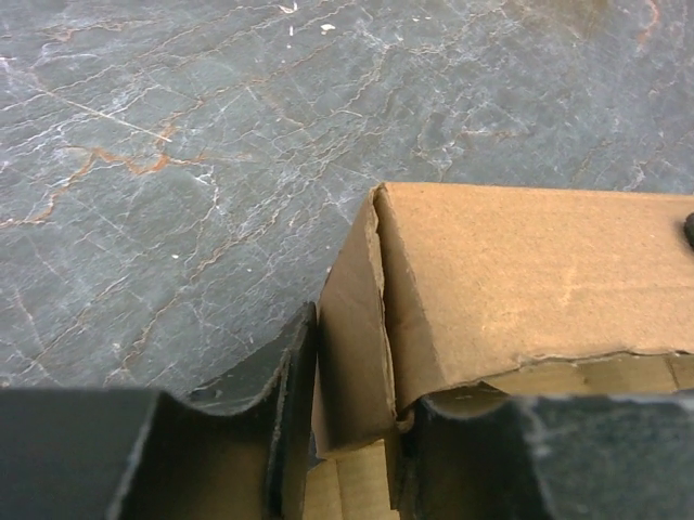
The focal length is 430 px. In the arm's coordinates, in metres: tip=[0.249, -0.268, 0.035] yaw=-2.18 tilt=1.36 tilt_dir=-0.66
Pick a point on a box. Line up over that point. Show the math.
Box: at (510, 272)
Going straight down, the gripper lands at: (347, 316)
Gap right in the image ≈ 0.020 m
Gap up in the image ≈ -0.012 m, ignoring height (the point only appears above the landing spot because of the viewpoint)
Image right, in the arm's axes = (cos(yaw), sin(yaw)) = (cos(-2.18), sin(-2.18)) = (-0.572, -0.820)
Image up, in the arm's axes = (-sin(yaw), cos(yaw)) = (0.820, -0.572)
Move = gap right × image right + gap up × image up = 0.020 × (-0.572, -0.820) + (-0.012) × (0.820, -0.572) = (-0.021, -0.010) m
Target = tip + move = (0.249, -0.268) + (-0.021, -0.010) = (0.228, -0.278) m
Distance to move = √((-0.021)² + (-0.010)²) = 0.023 m
Lined up before the move (within 0.02 m)? 0.023 ≥ 0.02, so no
